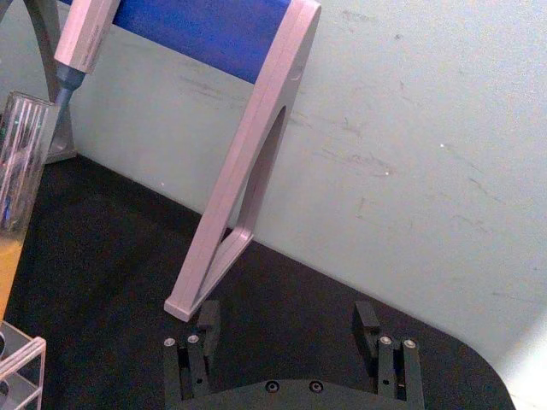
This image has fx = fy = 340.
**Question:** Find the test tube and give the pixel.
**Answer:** (15, 163)

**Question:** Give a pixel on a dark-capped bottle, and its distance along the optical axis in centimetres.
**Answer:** I don't see a dark-capped bottle.

